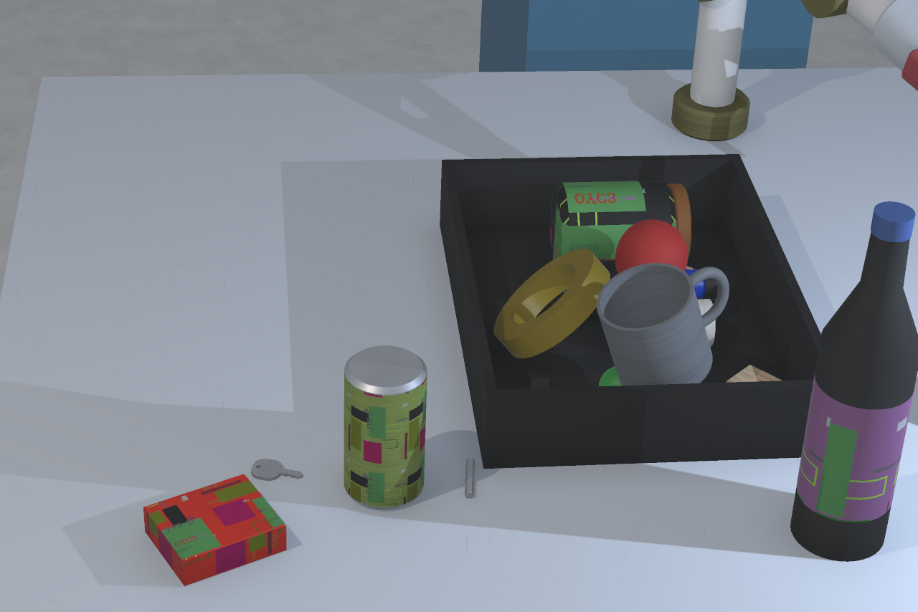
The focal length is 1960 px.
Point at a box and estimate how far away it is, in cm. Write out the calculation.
Pixel: (214, 529)
Edges: (157, 548), (272, 508)
Size in pixels = sqrt((272 - 157)**2 + (548 - 508)**2) = 122 px
Physical size ~ 9.4 cm
Depth = focal length * physical size / size in pixels = 1960 * 9.4 / 122 = 151.0 cm
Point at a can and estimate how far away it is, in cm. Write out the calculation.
Pixel: (384, 426)
Edges: (385, 508), (386, 345)
Size in pixels = sqrt((386 - 385)**2 + (508 - 345)**2) = 163 px
Physical size ~ 13.3 cm
Depth = focal length * physical size / size in pixels = 1960 * 13.3 / 163 = 159.9 cm
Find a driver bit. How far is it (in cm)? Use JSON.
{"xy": [470, 477], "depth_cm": 162.8}
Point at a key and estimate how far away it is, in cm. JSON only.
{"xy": [272, 470], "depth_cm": 163.3}
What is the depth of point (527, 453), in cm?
164.6
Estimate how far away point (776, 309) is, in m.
1.812
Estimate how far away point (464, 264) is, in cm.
177.8
